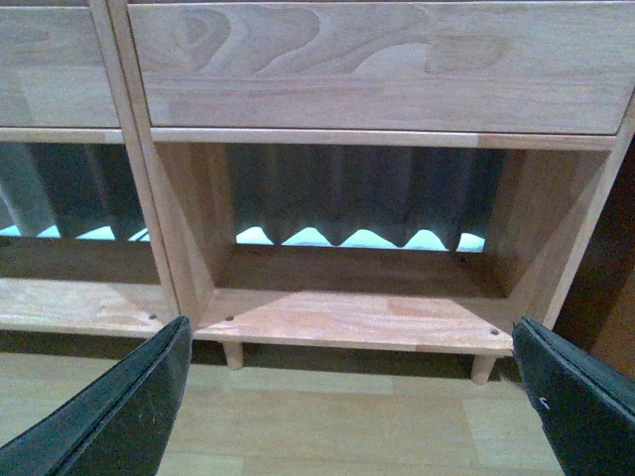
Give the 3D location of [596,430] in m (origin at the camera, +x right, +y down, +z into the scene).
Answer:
(0.053, 0.036, 0.074)

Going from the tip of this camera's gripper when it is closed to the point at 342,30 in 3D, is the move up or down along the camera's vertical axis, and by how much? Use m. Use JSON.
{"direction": "up", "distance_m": 0.238}

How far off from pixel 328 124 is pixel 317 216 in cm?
44.5

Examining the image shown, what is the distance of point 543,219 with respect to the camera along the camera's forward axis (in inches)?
23.31

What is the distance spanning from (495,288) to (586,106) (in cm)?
42.5

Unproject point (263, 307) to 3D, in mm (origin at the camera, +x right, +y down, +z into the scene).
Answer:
(-99, 120, 725)

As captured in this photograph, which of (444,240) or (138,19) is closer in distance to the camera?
(138,19)

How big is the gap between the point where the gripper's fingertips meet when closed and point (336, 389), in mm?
675

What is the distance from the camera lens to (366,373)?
756 millimetres

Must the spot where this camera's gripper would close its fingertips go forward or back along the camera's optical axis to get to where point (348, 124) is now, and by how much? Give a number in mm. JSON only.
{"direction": "forward", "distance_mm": 343}

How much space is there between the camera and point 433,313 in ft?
2.34

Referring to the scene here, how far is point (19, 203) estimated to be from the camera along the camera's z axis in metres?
0.88

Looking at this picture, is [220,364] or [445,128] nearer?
[445,128]

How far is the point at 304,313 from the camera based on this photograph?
71.2 cm

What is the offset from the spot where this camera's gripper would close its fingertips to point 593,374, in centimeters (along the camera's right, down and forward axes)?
(4.6, 0.3, -2.5)

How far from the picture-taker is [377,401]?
704 mm

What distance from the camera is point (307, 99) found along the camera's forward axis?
0.43 metres

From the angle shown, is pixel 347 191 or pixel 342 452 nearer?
pixel 342 452

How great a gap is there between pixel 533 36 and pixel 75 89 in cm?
49.6

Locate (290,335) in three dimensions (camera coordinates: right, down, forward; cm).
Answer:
(-4.6, 15.7, 66.6)

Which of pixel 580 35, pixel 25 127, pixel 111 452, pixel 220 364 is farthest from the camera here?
pixel 220 364

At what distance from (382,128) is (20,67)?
0.42 m

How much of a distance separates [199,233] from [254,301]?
0.544 ft

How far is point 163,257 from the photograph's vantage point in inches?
22.56

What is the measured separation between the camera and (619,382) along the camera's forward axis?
7.4cm

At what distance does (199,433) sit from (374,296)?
0.39m

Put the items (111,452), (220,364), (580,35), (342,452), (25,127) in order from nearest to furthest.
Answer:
(111,452) < (580,35) < (25,127) < (342,452) < (220,364)
